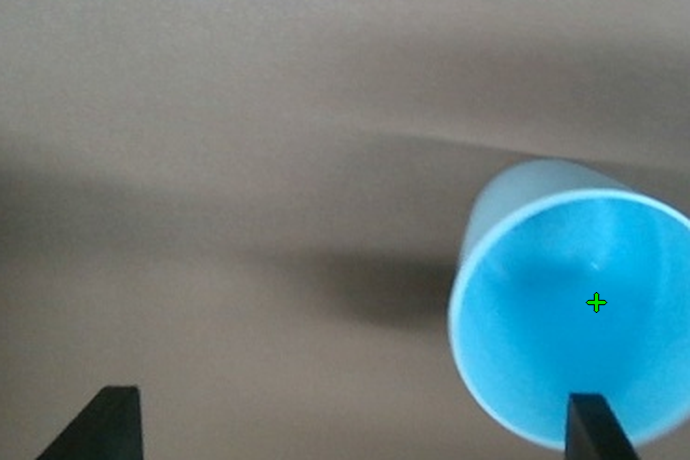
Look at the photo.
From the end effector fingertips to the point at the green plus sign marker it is 134 mm.
